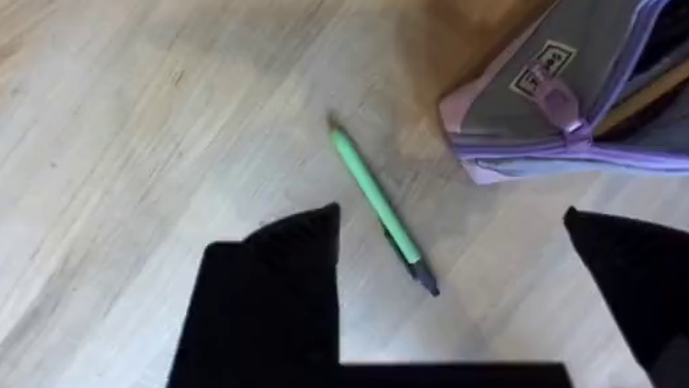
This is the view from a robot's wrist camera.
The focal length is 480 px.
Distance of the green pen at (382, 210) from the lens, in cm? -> about 34 cm
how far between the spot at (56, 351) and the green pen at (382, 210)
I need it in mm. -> about 253 mm
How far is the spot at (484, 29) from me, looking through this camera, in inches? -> about 13 in
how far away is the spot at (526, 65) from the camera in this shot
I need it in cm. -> about 30 cm
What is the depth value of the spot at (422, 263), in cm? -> about 36 cm
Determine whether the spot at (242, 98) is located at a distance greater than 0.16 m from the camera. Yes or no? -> yes
